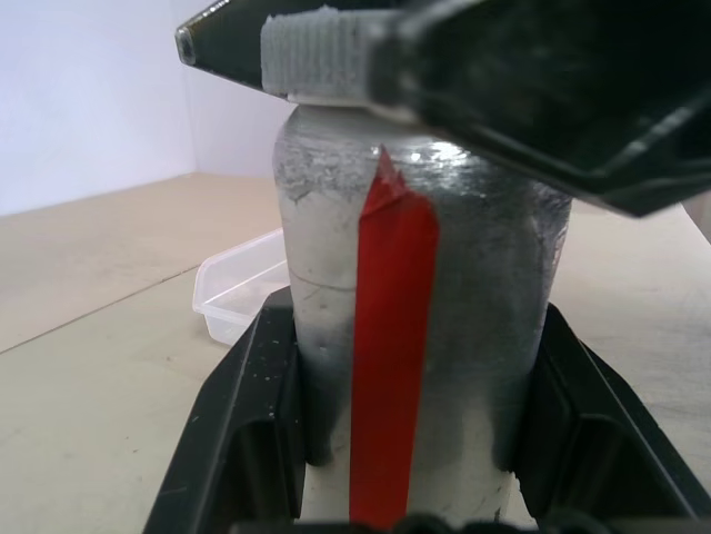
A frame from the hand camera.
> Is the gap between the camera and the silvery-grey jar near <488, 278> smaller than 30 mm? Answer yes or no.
no
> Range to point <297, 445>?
I'd estimate 66 mm.
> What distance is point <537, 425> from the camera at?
Point <537, 425> sits about 67 mm away.
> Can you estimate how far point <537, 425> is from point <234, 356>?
Somewhere around 48 mm.
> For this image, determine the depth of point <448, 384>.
Close to 61 mm.
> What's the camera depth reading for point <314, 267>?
I'd estimate 61 mm.
